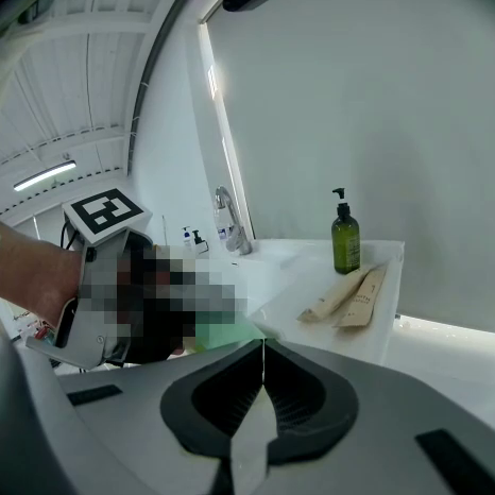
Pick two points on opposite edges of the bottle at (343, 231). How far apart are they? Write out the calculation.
True size ≈ 5.6 cm
Opposite edges: (331, 231), (358, 231)
Size in the image = 358 − 331 = 27 px
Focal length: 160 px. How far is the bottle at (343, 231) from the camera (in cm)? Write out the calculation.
Depth = focal length × true size ÷ size in the image = 160 × 5.6 ÷ 27 = 33.2 cm
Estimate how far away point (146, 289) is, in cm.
11.5
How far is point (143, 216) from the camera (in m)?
0.125
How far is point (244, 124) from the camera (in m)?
0.680
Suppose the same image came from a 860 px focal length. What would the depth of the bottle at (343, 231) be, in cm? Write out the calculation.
Depth = focal length × true size ÷ size in the image = 860 × 5.6 ÷ 27 = 178.4 cm
